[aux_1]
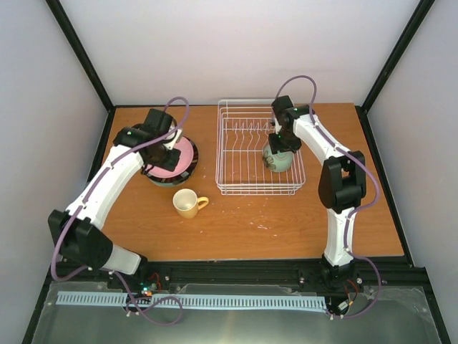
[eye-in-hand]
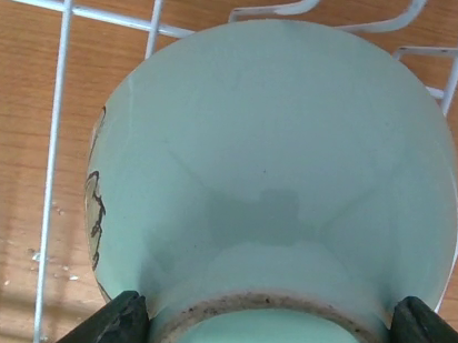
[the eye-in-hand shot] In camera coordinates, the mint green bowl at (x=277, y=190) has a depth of 9 centimeters.
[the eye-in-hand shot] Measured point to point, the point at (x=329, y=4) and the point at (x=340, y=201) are 11 centimeters apart.
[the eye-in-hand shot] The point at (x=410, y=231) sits 9 centimeters from the camera.
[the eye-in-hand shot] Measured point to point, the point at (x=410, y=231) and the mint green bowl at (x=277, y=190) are 3 centimeters apart.
